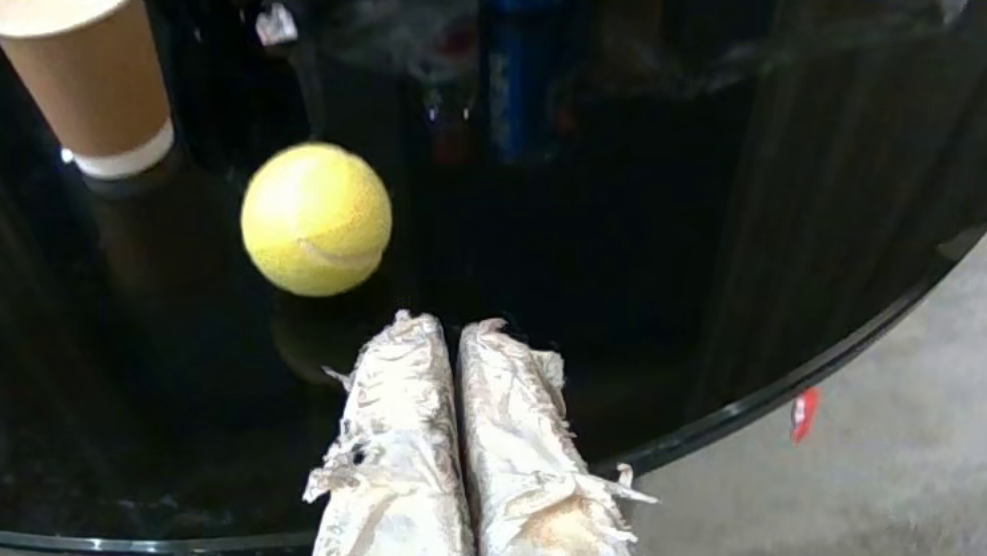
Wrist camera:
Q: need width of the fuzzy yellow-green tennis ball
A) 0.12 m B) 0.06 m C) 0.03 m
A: B)
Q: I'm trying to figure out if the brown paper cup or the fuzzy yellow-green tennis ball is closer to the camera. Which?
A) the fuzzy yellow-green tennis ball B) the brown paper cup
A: A)
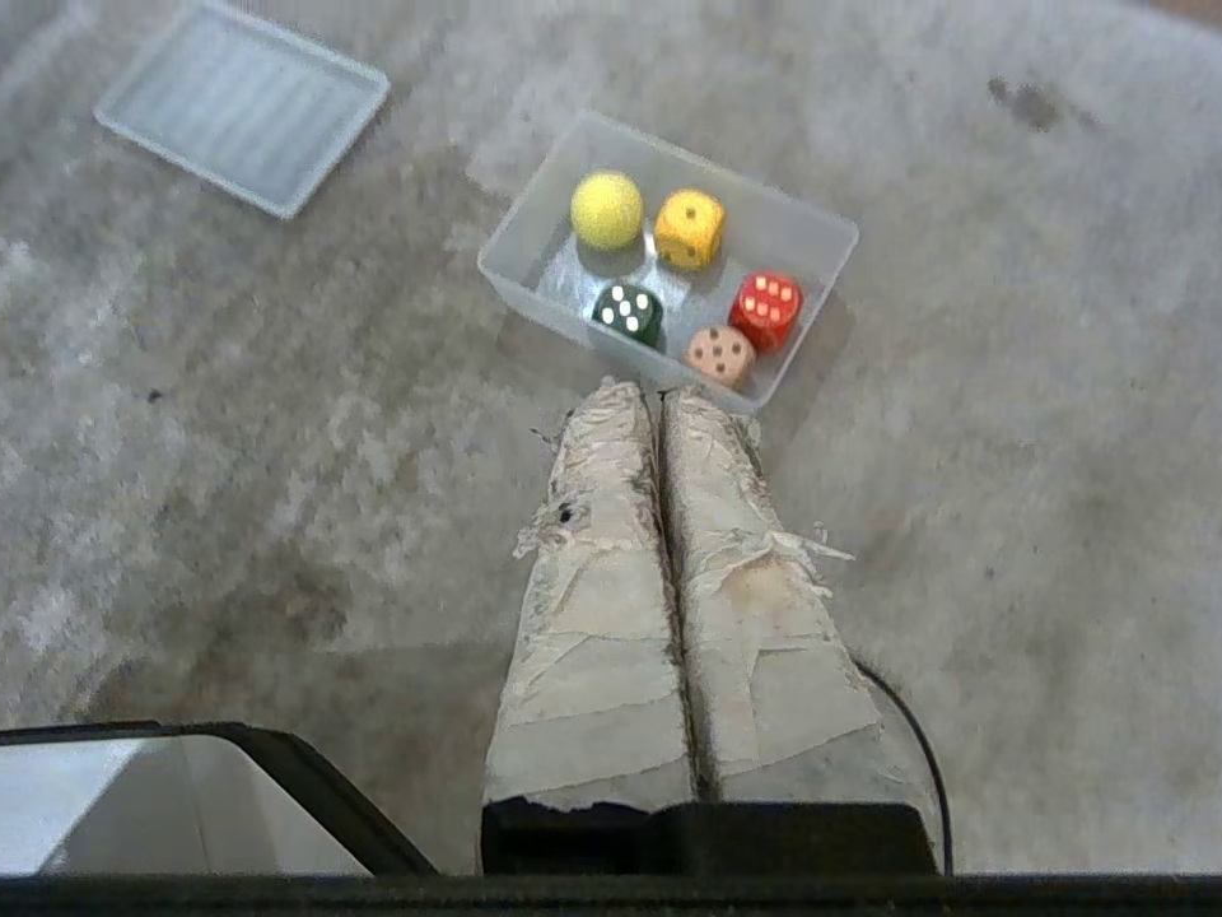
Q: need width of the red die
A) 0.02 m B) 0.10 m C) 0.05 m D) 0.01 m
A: C)
